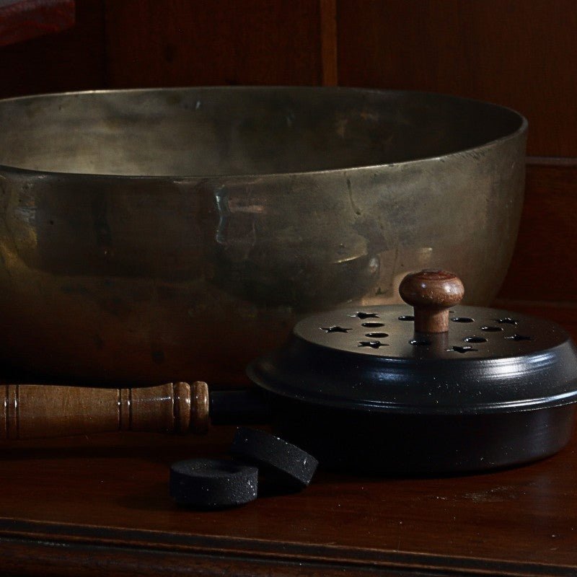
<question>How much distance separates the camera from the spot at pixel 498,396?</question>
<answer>Around 69.1 centimetres.</answer>
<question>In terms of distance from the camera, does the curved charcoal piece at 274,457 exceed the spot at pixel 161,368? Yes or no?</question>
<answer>No</answer>
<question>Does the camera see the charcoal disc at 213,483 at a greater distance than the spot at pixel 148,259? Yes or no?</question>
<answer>No</answer>
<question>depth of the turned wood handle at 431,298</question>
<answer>The camera is 72.2 centimetres from the turned wood handle at 431,298.</answer>
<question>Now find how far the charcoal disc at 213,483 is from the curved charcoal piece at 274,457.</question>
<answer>About 2.6 centimetres, straight-line.</answer>
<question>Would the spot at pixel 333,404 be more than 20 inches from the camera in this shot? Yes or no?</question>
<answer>Yes</answer>
